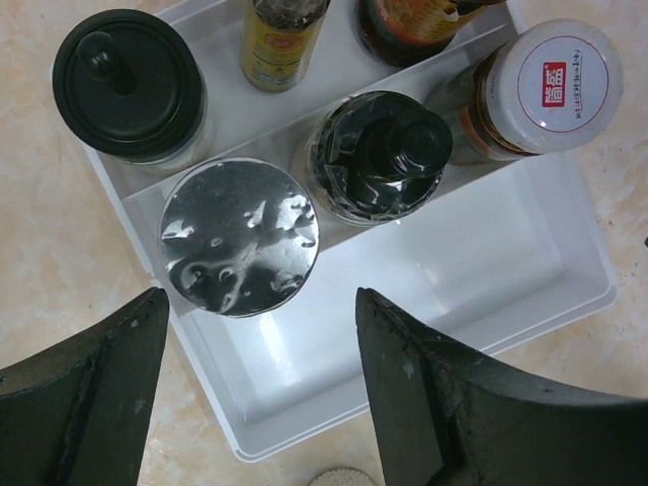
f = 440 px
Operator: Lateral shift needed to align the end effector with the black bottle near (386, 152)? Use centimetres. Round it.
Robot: right: 5 centimetres
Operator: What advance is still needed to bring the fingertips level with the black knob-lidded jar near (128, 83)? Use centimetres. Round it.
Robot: approx. 8 centimetres
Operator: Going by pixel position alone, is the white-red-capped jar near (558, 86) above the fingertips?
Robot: yes
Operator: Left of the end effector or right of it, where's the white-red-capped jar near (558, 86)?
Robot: right
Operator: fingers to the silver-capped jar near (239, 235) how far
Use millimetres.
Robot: approx. 23 millimetres
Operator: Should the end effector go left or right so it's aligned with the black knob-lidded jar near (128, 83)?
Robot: left
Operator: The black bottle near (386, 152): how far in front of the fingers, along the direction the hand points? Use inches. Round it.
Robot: approx. 2 inches
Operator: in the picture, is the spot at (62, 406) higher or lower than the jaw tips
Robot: lower
